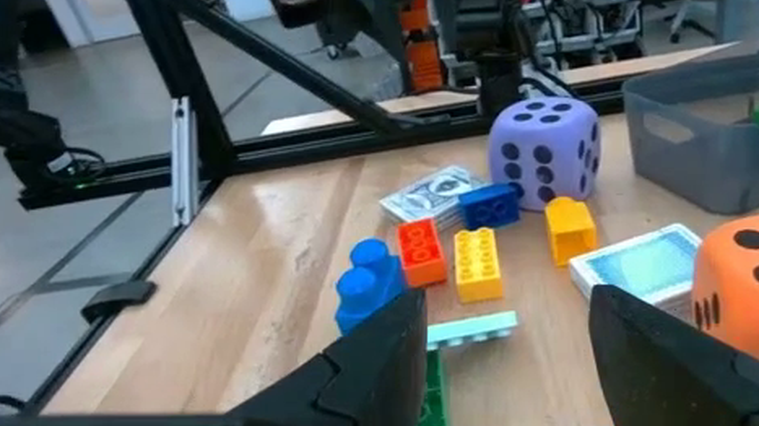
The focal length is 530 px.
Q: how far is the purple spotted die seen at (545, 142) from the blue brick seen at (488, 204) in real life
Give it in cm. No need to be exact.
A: 7
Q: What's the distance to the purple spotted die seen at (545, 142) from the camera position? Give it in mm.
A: 428
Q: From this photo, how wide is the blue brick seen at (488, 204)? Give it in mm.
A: 50
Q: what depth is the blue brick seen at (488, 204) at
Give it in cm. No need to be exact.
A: 45
